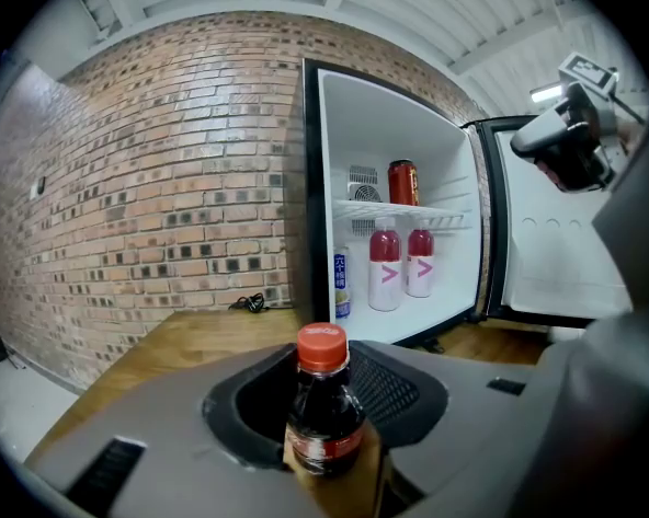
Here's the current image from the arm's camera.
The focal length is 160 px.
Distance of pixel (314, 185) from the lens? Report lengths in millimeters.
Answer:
~177 millimeters
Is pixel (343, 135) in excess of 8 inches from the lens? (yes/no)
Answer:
yes
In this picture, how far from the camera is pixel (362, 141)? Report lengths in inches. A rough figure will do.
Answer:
~14 inches
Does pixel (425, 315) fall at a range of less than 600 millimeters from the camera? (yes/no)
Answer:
yes
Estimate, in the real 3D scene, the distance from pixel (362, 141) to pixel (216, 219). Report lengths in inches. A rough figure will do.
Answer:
~20 inches
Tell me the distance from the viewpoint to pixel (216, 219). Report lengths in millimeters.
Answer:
~505 millimeters
